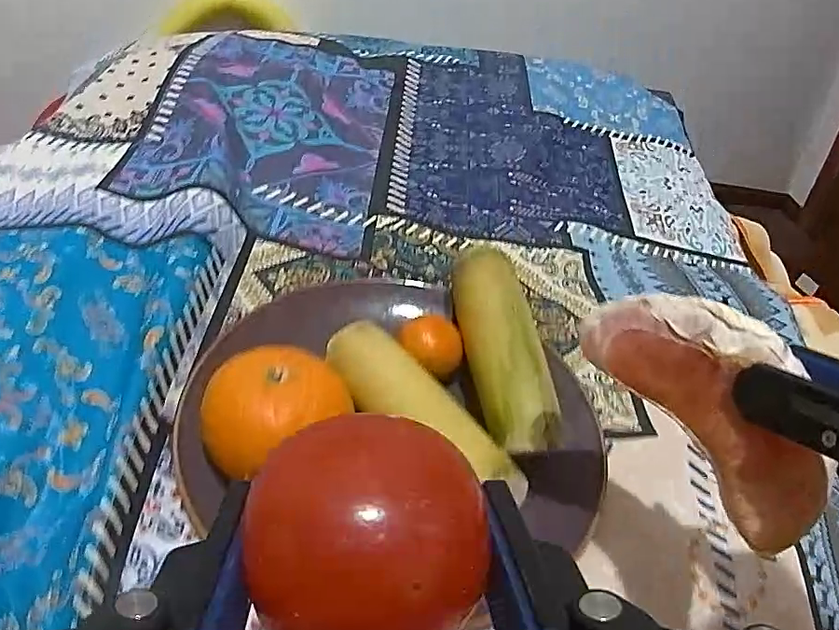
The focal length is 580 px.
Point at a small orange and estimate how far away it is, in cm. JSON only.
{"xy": [264, 394], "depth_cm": 21.5}
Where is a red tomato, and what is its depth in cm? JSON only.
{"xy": [362, 529], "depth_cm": 8.8}
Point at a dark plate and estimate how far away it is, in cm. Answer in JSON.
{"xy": [569, 479], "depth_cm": 24.2}
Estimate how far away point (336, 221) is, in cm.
39.0
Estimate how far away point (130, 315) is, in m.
0.278
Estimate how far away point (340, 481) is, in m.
0.093
